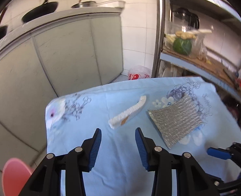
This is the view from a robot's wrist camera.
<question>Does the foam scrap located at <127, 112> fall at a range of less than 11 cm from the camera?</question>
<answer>No.</answer>
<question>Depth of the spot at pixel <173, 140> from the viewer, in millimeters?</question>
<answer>159 mm.</answer>
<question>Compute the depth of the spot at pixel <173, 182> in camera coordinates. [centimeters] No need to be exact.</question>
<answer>10 cm.</answer>
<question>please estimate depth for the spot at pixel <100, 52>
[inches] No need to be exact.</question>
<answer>29 in.</answer>
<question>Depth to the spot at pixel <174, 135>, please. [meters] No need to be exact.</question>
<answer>0.16 m.</answer>
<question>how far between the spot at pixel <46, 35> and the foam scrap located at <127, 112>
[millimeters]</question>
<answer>553 mm.</answer>
